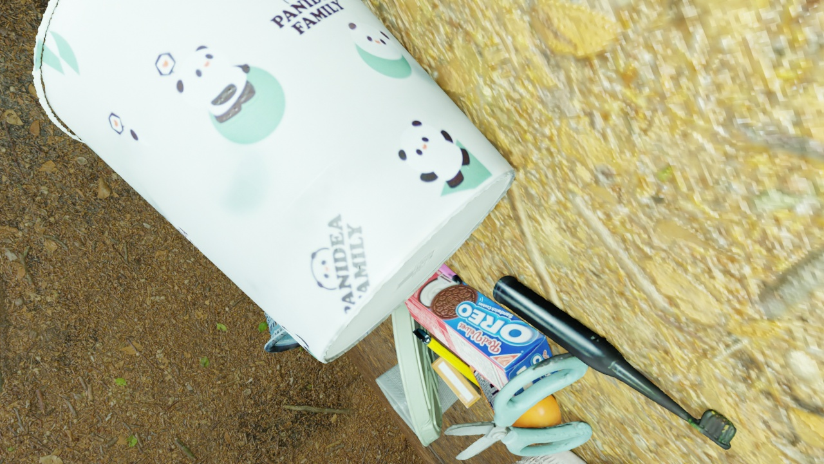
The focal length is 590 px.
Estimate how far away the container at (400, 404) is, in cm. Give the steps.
Opposite edges: (375, 380), (414, 429)
True span across the view ≈ 10.3 cm
Span in pixels = √((414 - 375)² + (429 - 380)²) = 63 px
Depth = focal length × true span / span in pixels = 590 × 10.3 / 63 = 96.5 cm
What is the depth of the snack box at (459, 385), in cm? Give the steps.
Opposite edges: (437, 358), (475, 402)
True span across the view ≈ 8.4 cm
Span in pixels = √((475 - 437)² + (402 - 358)²) = 58 px
Depth = focal length × true span / span in pixels = 590 × 8.4 / 58 = 85.4 cm
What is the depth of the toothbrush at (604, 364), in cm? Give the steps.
Opposite edges: (495, 284), (731, 440)
True span across the view ≈ 21.4 cm
Span in pixels = √((731 - 495)² + (440 - 284)²) = 283 px
Depth = focal length × true span / span in pixels = 590 × 21.4 / 283 = 44.6 cm
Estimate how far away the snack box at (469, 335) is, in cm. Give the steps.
Opposite edges: (425, 283), (528, 367)
True span across the view ≈ 14.2 cm
Span in pixels = √((528 - 425)² + (367 - 283)²) = 133 px
Depth = focal length × true span / span in pixels = 590 × 14.2 / 133 = 63.0 cm
